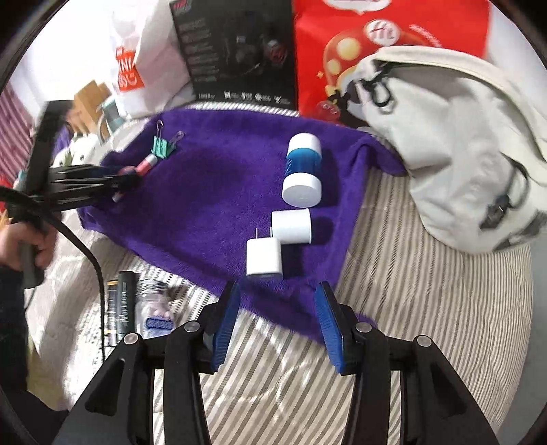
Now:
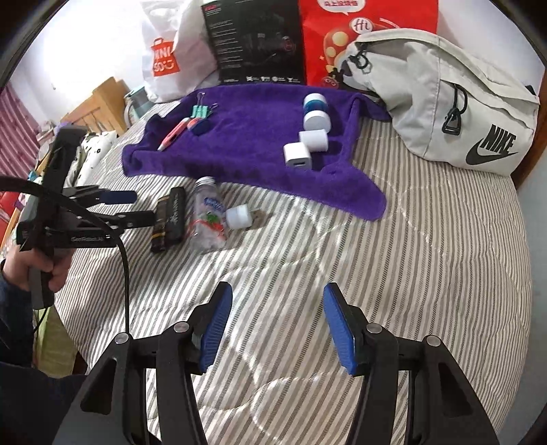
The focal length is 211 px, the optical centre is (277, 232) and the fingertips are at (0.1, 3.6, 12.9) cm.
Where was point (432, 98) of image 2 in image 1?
[480, 177]
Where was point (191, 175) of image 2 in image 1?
[141, 256]
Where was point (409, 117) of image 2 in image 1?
[437, 191]
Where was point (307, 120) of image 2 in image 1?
[288, 189]
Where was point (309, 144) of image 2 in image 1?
[284, 238]
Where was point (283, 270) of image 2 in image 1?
[239, 404]
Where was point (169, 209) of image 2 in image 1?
[119, 303]
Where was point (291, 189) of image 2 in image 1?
[253, 307]
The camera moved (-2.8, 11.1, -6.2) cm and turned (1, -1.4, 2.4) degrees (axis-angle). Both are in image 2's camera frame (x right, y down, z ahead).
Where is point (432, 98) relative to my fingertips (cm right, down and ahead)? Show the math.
Same point in image 1: (480, 177)
Lens distortion: too large to triangulate
Estimated depth ≈ 15.6 cm
Right of the camera ≈ 18.1 cm
Down from the camera ≈ -15.7 cm
Offset = (right, down, depth) − fingertips = (18.1, -15.7, 15.6) − (0.1, 3.6, 12.9) = (18.0, -19.3, 2.7) cm
Would closing now pinch that exact spot? no
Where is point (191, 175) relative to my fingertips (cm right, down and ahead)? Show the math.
Same point in image 1: (141, 256)
Lens distortion: too large to triangulate
Estimated depth ≈ 25.7 cm
Right of the camera ≈ -11.6 cm
Down from the camera ≈ -7.6 cm
Offset = (right, down, depth) − fingertips = (-11.6, -7.6, 25.7) − (0.1, 3.6, 12.9) = (-11.7, -11.2, 12.8) cm
Would closing now pinch that exact spot? no
